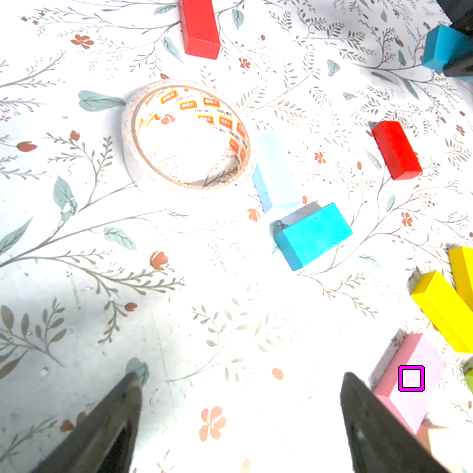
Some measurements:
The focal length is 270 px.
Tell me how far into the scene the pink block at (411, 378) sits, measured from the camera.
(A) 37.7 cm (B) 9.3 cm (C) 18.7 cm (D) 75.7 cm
C
